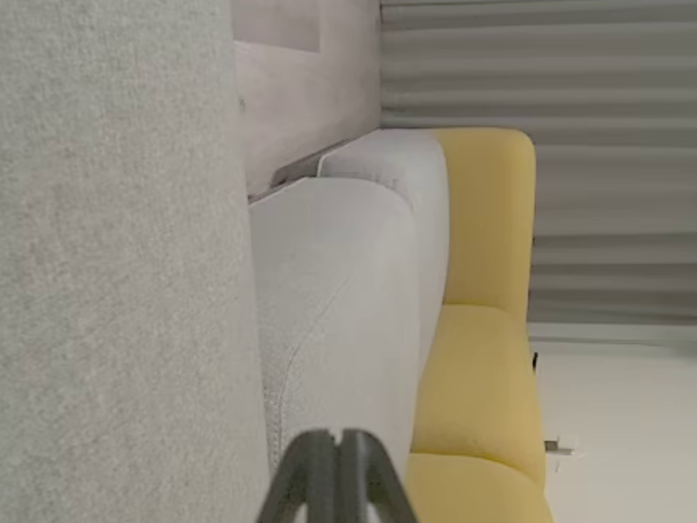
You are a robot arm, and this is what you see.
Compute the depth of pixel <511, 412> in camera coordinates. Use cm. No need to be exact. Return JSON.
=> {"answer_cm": 195}
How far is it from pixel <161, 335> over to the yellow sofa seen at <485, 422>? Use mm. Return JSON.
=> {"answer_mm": 1688}
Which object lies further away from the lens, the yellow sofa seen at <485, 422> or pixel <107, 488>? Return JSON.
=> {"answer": "yellow sofa seen at <485, 422>"}
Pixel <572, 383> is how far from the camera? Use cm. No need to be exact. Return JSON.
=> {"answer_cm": 295}
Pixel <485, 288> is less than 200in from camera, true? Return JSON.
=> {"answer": true}
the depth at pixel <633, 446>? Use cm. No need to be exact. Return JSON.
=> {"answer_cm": 242}
